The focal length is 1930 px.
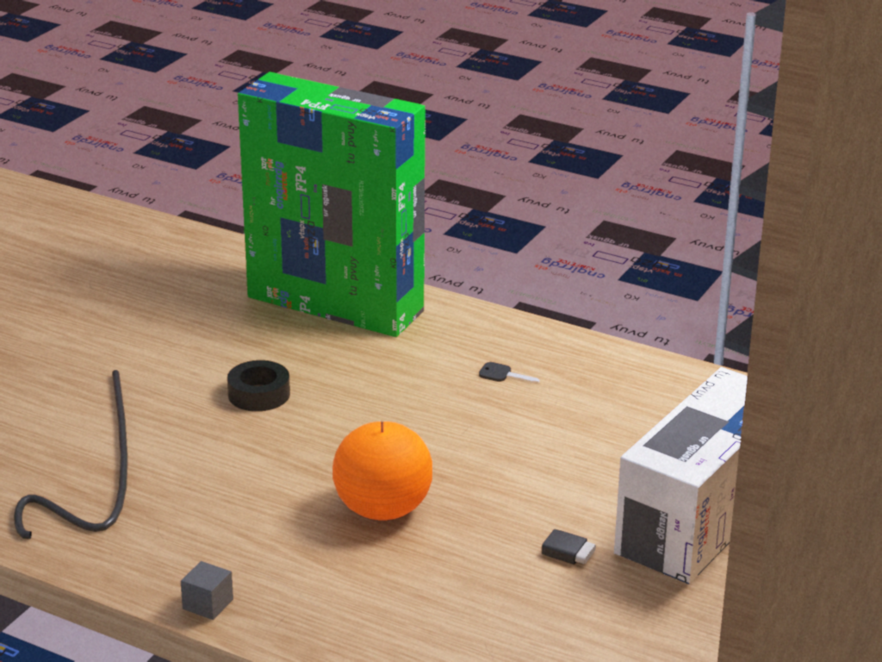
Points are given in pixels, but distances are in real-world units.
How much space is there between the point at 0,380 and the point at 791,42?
954mm

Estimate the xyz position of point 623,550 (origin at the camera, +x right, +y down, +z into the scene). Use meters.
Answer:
(0.140, 0.168, 1.482)

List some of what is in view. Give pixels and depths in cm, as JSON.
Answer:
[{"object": "cube", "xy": [207, 590], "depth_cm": 140.4}]

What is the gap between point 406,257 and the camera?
1741mm

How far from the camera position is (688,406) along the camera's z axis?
4.931ft

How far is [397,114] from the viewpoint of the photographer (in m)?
1.683

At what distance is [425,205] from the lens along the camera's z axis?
3877mm

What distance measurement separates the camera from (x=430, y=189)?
155.12 inches

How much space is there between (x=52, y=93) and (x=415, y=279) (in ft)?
9.011

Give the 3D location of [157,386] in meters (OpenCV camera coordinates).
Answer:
(-0.248, 0.049, 1.691)

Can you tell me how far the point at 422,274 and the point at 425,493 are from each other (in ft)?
1.075

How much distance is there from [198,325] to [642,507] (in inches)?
20.42

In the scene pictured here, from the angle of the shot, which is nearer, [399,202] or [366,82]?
[399,202]

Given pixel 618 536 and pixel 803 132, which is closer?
pixel 803 132

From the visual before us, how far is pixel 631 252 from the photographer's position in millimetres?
3714

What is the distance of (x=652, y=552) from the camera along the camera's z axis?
1.465m

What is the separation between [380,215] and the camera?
5.606ft

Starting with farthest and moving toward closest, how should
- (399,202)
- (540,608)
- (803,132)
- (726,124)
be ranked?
(726,124) > (399,202) > (540,608) > (803,132)
